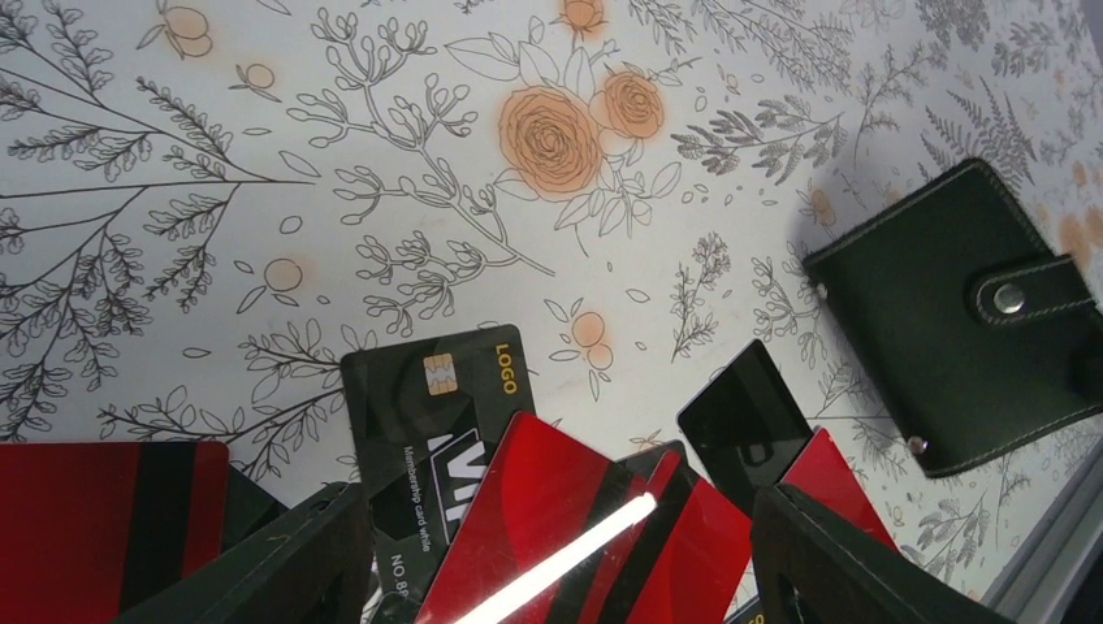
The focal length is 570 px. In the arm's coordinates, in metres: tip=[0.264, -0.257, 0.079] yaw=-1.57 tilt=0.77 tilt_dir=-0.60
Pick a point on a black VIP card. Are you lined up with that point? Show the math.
Black VIP card: pixel (438, 390)
Going straight down, the gripper lands at: (441, 473)
Error right in the image ≈ -0.002 m
Error up in the image ≈ 0.023 m
Image right, in the arm's axes = (cos(yaw), sin(yaw)) = (cos(-1.57), sin(-1.57)) = (0.001, -1.000)
Image up, in the arm's axes = (-sin(yaw), cos(yaw)) = (1.000, 0.001)
Move = error right × image right + error up × image up = -0.002 × (0.001, -1.000) + 0.023 × (1.000, 0.001) = (0.023, 0.002) m
New position = tip + move = (0.264, -0.257) + (0.023, 0.002) = (0.287, -0.255) m
Distance to move = √(0.023² + 0.002²) = 0.023 m
Lined up (within 0.02 m)? 0.023 ≥ 0.02, so no
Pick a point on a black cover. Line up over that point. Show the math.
Black cover: pixel (982, 376)
Going straight down, the gripper lands at: (441, 473)
Error right in the image ≈ 0.211 m
Error up in the image ≈ 0.029 m
Image right, in the arm's axes = (cos(yaw), sin(yaw)) = (cos(-1.57), sin(-1.57)) = (0.001, -1.000)
Image up, in the arm's axes = (-sin(yaw), cos(yaw)) = (1.000, 0.001)
Move = error right × image right + error up × image up = 0.211 × (0.001, -1.000) + 0.029 × (1.000, 0.001) = (0.029, -0.211) m
New position = tip + move = (0.264, -0.257) + (0.029, -0.211) = (0.293, -0.468) m
Distance to move = √(0.029² + (-0.211)²) = 0.213 m
Lined up already (within 0.02 m)? 0.213 ≥ 0.02, so no
